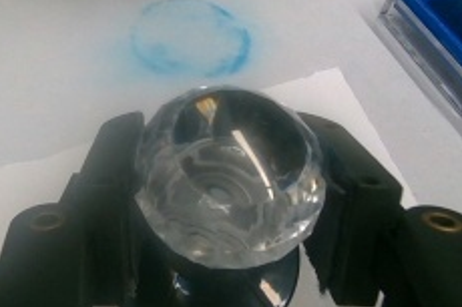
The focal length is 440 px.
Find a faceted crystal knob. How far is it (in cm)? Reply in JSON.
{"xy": [227, 159], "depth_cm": 8.6}
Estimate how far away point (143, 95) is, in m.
0.162
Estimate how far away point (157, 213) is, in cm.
8.2
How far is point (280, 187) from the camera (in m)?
0.083
